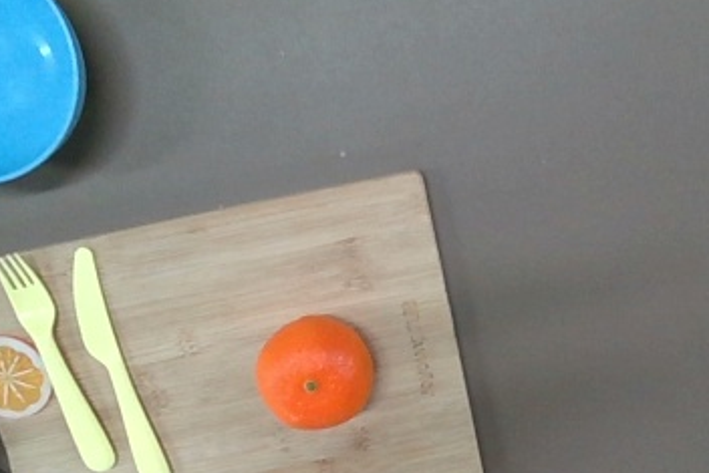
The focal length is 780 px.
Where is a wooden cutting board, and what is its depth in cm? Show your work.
Pixel: (202, 288)
Opposite edges: (1, 423), (454, 332)
Size in the image = √((454 - 1)² + (423 - 332)²) = 462 px
Physical size ≈ 32.0 cm
Distance = focal length · physical size / size in the image = 780 · 32.0 / 462 = 54.0 cm
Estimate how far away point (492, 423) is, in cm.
57.2
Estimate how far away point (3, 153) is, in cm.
48.0
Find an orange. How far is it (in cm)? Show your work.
Pixel: (315, 371)
Opposite edges: (263, 399), (368, 347)
Size in the image = √((368 - 263)² + (399 - 347)²) = 117 px
Physical size ≈ 7.4 cm
Distance = focal length · physical size / size in the image = 780 · 7.4 / 117 = 49.3 cm
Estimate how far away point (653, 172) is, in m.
0.531
